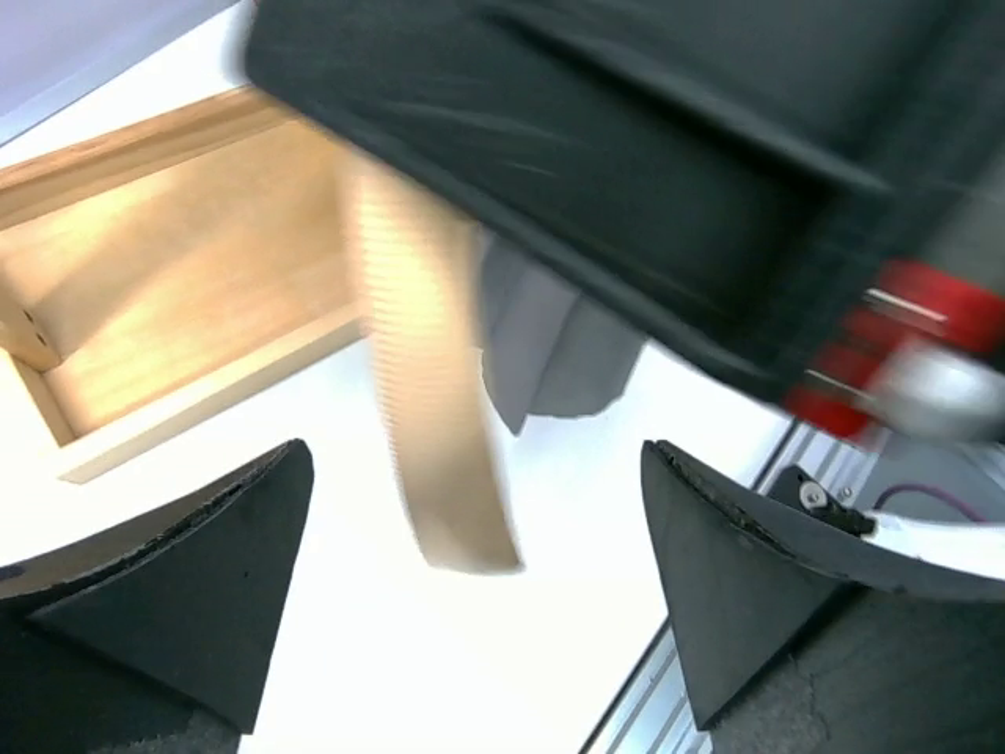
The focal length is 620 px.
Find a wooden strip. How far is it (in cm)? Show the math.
Position in the image: (43, 184)
Opposite edges: (128, 127), (145, 173)
Apparent size = √((145 - 128)² + (173 - 127)²) = 49 px
Actual size ≈ 4.0 cm
Distance from the camera = focal length × actual size / apparent size = 620 × 4.0 / 49 = 50.6 cm
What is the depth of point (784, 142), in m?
0.06
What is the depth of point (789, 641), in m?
0.07
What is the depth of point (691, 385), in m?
0.61
